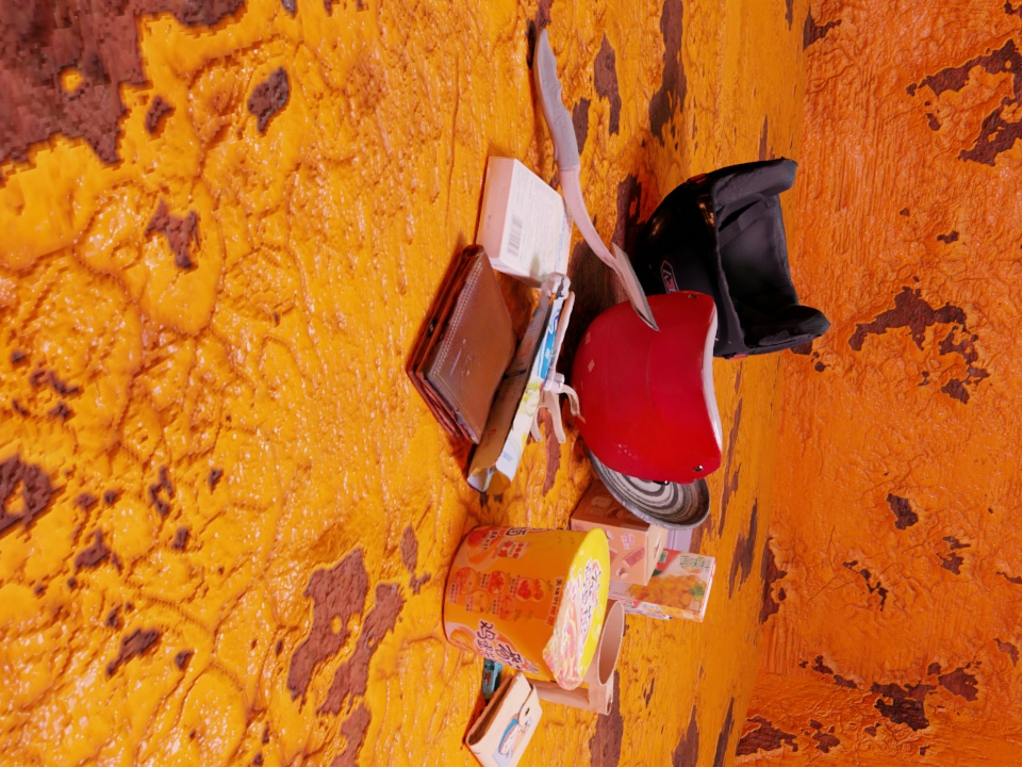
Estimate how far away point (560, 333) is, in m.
0.925
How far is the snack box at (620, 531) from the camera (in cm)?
115.6
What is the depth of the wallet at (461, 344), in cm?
75.6
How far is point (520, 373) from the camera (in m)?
0.817
